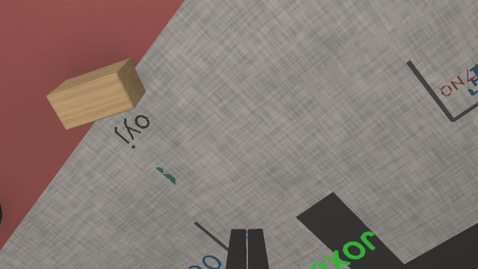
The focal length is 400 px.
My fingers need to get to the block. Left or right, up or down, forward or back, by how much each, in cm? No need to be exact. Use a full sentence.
Getting the fingertips onto the block requires moving 10 cm left, 0 cm up and 14 cm forward.

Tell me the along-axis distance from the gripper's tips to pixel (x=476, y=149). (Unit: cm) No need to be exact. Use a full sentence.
Projected onto the approach axis, the distance from the fingertips to pixel (x=476, y=149) comes to 17 cm.

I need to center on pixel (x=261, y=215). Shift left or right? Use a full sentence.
The lateral correction needed for pixel (x=261, y=215) is to the right.

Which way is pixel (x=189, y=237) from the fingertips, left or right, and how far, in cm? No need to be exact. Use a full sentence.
The lateral move that lines the hand up with pixel (x=189, y=237) is 5 cm left.

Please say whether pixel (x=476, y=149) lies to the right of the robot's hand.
yep

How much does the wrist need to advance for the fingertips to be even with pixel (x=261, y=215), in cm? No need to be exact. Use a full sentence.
For the fingertips to be even with pixel (x=261, y=215), the arm must advance 18 cm.

